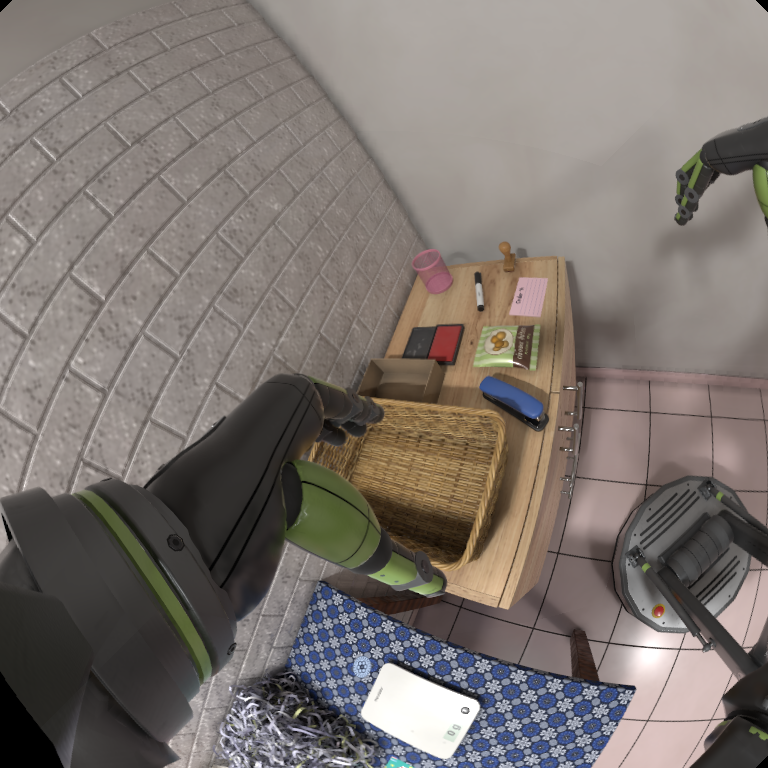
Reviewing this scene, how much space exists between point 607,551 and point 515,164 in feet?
4.299

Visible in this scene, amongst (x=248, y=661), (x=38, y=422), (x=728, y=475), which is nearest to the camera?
(x=38, y=422)

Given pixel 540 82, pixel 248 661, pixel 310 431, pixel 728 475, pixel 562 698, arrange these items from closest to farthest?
pixel 310 431 → pixel 562 698 → pixel 540 82 → pixel 248 661 → pixel 728 475

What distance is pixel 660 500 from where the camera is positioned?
703 mm

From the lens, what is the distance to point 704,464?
79.9 centimetres

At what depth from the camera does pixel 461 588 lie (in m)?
0.458

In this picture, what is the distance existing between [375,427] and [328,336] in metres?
0.226

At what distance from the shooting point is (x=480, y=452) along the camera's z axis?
574 millimetres

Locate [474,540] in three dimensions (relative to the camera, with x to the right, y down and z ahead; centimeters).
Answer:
(12.0, 20.8, 38.2)

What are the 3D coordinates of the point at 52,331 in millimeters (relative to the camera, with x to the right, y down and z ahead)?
(-434, -69, 257)

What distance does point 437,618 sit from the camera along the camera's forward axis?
1.079 m

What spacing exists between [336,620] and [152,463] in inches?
20.91

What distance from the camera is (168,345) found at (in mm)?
407

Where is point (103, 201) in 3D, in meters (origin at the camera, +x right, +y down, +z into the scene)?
(-0.402, -0.262, 0.282)

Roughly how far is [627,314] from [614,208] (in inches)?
17.06

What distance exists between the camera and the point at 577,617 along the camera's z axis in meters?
0.816

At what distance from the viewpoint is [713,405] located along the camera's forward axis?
0.862 metres

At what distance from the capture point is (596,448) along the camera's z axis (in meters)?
1.113

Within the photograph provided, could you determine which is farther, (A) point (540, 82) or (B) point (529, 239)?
(B) point (529, 239)

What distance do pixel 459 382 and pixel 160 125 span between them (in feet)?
2.522

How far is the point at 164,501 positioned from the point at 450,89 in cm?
85.2

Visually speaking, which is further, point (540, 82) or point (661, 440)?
point (661, 440)

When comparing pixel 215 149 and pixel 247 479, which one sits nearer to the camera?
pixel 247 479
